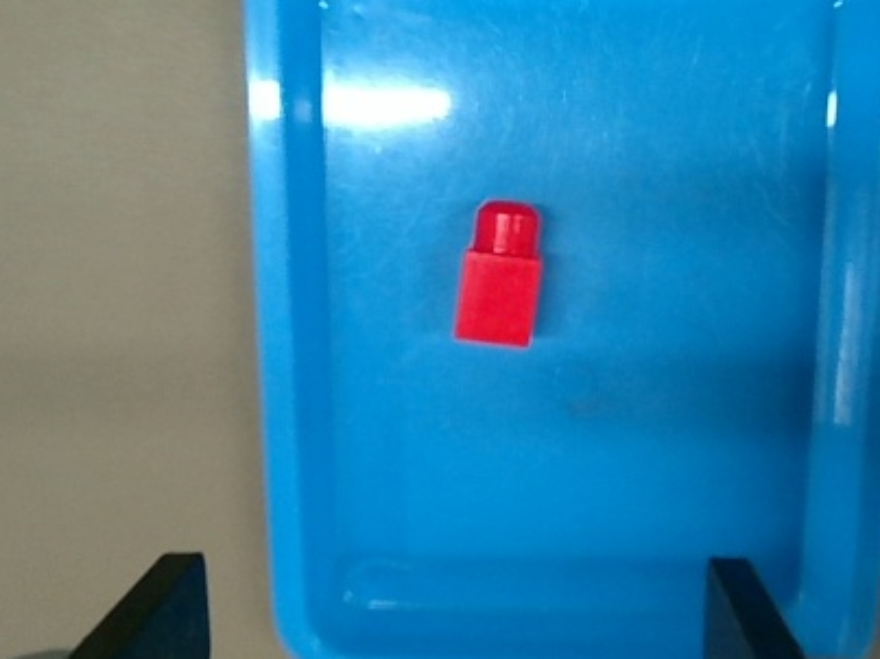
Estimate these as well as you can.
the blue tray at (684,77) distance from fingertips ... 25 cm
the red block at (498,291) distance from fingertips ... 18 cm
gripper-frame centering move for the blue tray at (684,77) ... right: 8 cm / up: 13 cm
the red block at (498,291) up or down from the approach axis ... up
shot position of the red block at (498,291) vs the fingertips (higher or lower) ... higher
